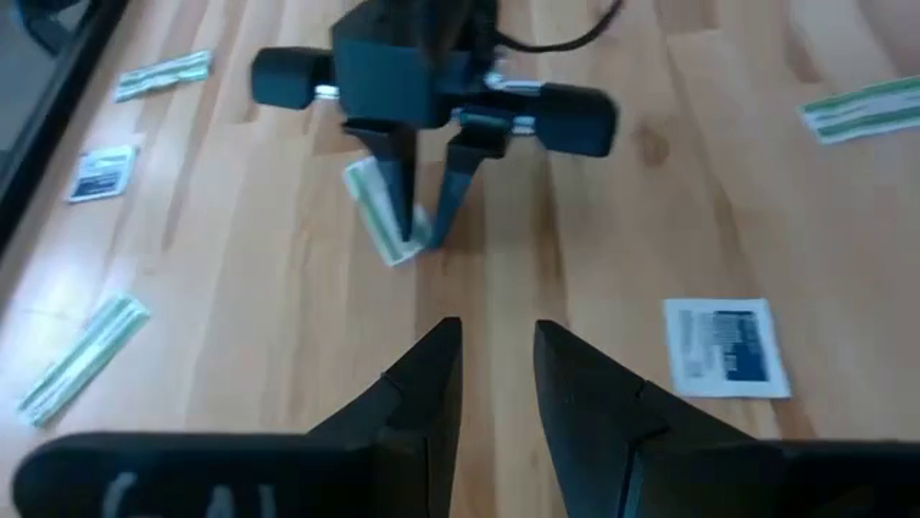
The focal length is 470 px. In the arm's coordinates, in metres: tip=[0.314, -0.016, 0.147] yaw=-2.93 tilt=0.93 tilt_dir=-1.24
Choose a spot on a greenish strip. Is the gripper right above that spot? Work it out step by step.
Greenish strip: pixel (844, 127)
Going straight down, the gripper lands at: (533, 459)
Gap right in the picture ≈ 0.208 m
Gap up in the picture ≈ 0.181 m
Picture right, in the arm's axes = (cos(yaw), sin(yaw)) = (cos(-2.93), sin(-2.93)) = (-0.978, -0.210)
Picture up, in the arm's axes = (-sin(yaw), cos(yaw)) = (0.210, -0.978)
Move = gap right × picture right + gap up × picture up = 0.208 × (-0.978, -0.210) + 0.181 × (0.210, -0.978) = (-0.165, -0.221) m
New position = tip + move = (0.314, -0.016) + (-0.165, -0.221) = (0.149, -0.237) m
Length of the move = √((-0.165)² + (-0.221)²) = 0.276 m
Lined up (within 0.02 m)? 0.276 ≥ 0.02, so no
